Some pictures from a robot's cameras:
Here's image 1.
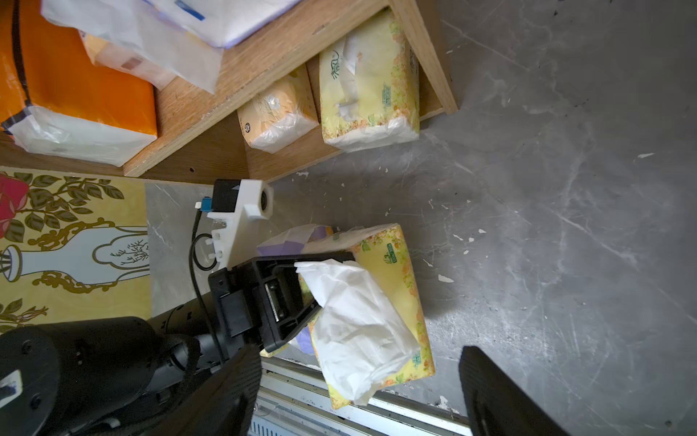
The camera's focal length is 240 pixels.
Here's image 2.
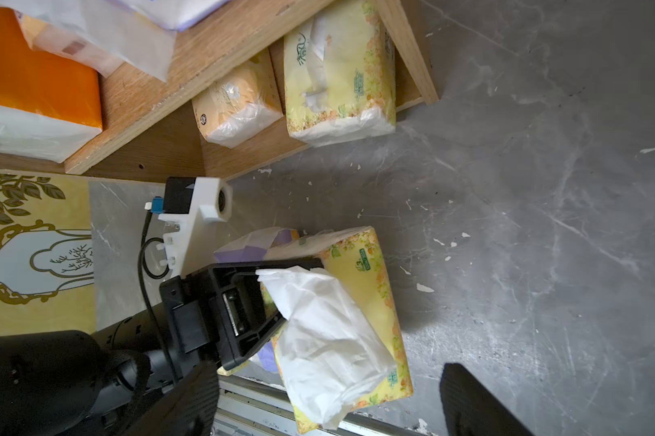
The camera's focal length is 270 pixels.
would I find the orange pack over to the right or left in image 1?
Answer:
left
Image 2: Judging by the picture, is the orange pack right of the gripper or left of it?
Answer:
left
